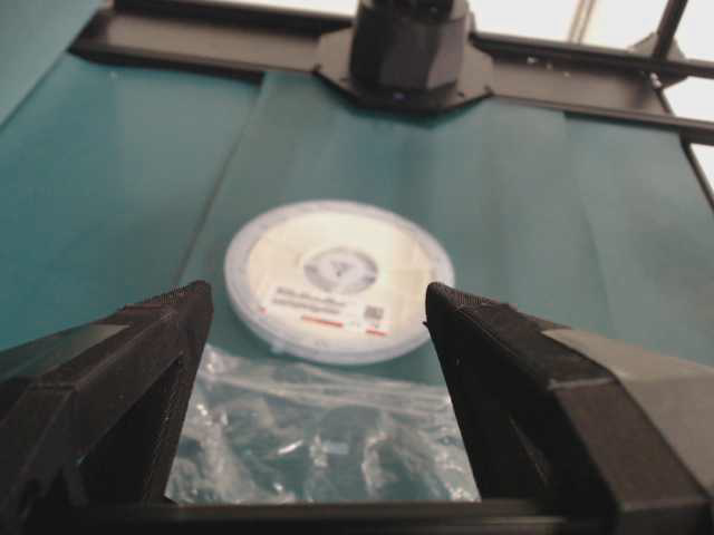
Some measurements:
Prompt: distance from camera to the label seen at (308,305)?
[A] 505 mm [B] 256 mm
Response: [A]

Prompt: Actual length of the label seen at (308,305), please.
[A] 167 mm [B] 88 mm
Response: [B]

